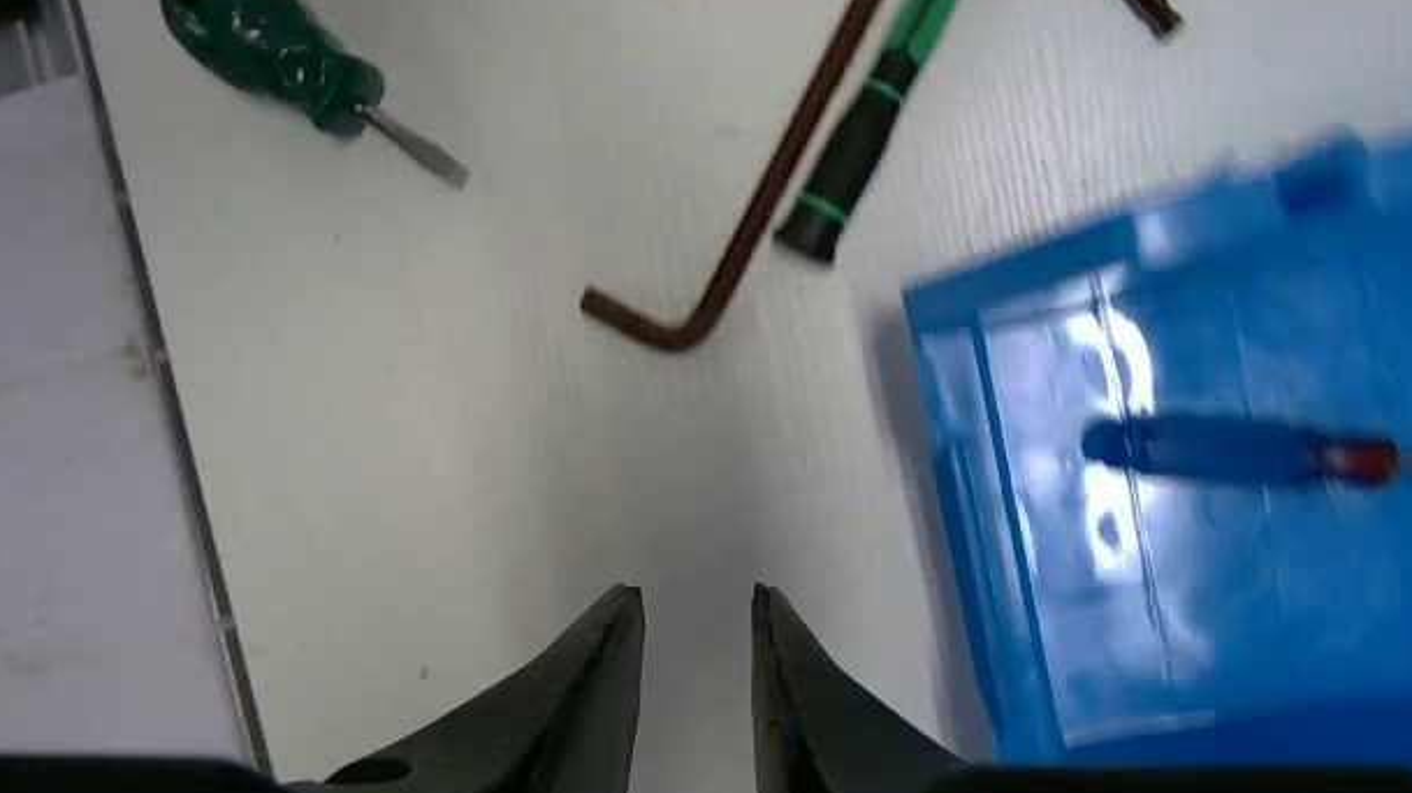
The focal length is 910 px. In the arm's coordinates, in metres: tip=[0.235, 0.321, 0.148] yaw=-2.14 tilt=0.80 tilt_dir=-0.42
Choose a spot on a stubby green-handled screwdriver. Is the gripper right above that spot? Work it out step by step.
Stubby green-handled screwdriver: pixel (251, 31)
Spot straight below the gripper: (781, 518)
Error right in the picture ~ -0.150 m
Error up in the picture ~ 0.140 m
Picture right, in the arm's axes = (cos(yaw), sin(yaw)) = (cos(-2.14), sin(-2.14)) = (-0.539, -0.842)
Picture up, in the arm's axes = (-sin(yaw), cos(yaw)) = (0.842, -0.539)
Move = error right * picture right + error up * picture up = -0.150 * (-0.539, -0.842) + 0.140 * (0.842, -0.539) = (0.199, 0.051) m
Target = tip + move = (0.235, 0.321) + (0.199, 0.051) = (0.434, 0.372) m
Distance to move = sqrt(0.199**2 + 0.051**2) = 0.205 m
Lined up (within 0.02 m)? 0.205 >= 0.02, so no
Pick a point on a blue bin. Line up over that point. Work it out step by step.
Blue bin: pixel (1158, 620)
Spot straight below the gripper: (781, 518)
Error right in the picture ~ 0.109 m
Error up in the picture ~ -0.026 m
Picture right, in the arm's axes = (cos(yaw), sin(yaw)) = (cos(-2.14), sin(-2.14)) = (-0.539, -0.842)
Picture up, in the arm's axes = (-sin(yaw), cos(yaw)) = (0.842, -0.539)
Move = error right * picture right + error up * picture up = 0.109 * (-0.539, -0.842) + (-0.026) * (0.842, -0.539) = (-0.081, -0.078) m
Target = tip + move = (0.235, 0.321) + (-0.081, -0.078) = (0.154, 0.243) m
Distance to move = sqrt((-0.081)**2 + (-0.078)**2) = 0.112 m
Lined up to begin with (within 0.02 m)? 0.112 >= 0.02, so no
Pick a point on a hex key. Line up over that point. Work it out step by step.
Hex key: pixel (668, 337)
Spot straight below the gripper: (781, 518)
Error right in the picture ~ -0.034 m
Error up in the picture ~ 0.055 m
Picture right, in the arm's axes = (cos(yaw), sin(yaw)) = (cos(-2.14), sin(-2.14)) = (-0.539, -0.842)
Picture up, in the arm's axes = (-sin(yaw), cos(yaw)) = (0.842, -0.539)
Move = error right * picture right + error up * picture up = -0.034 * (-0.539, -0.842) + 0.055 * (0.842, -0.539) = (0.065, -0.001) m
Target = tip + move = (0.235, 0.321) + (0.065, -0.001) = (0.300, 0.320) m
Distance to move = sqrt(0.065**2 + (-0.001)**2) = 0.065 m
Lined up to begin with (within 0.02 m)? 0.065 >= 0.02, so no
